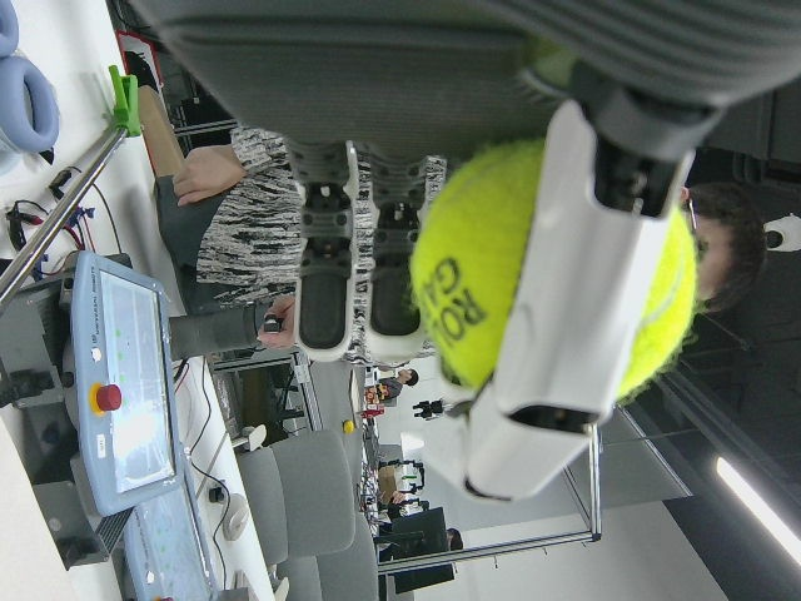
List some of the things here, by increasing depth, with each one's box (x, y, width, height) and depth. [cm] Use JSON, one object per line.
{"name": "metal rod", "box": [0, 129, 128, 187], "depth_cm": 61.0}
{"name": "blue ring", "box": [0, 56, 59, 97], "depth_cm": 67.7}
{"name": "green plastic clamp", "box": [109, 65, 32, 71], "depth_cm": 101.0}
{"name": "grey office chair", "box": [238, 431, 117, 134], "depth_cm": 214.0}

